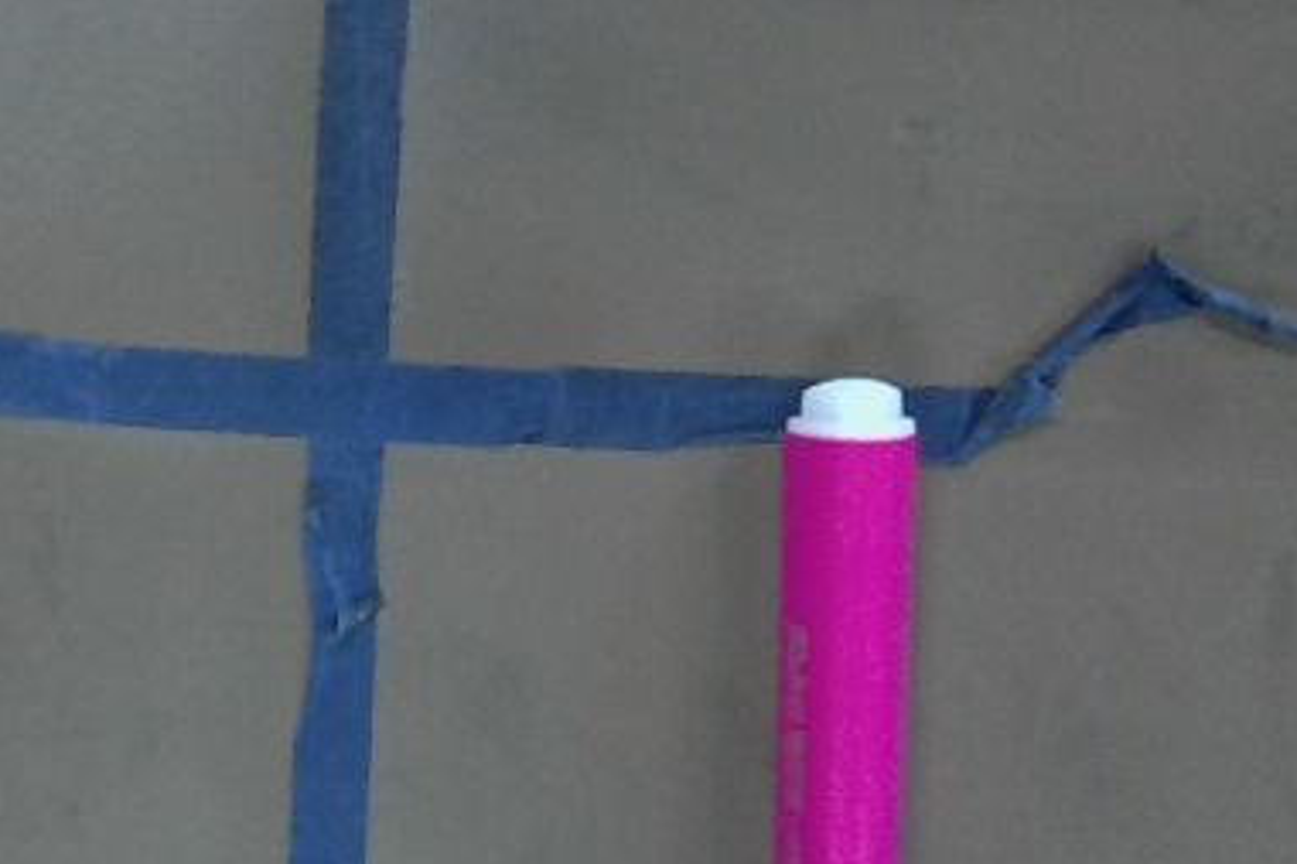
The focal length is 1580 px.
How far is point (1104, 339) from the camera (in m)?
0.197
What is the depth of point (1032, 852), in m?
0.206
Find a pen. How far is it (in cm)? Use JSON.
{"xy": [848, 438], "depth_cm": 18.8}
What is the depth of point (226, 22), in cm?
19.1
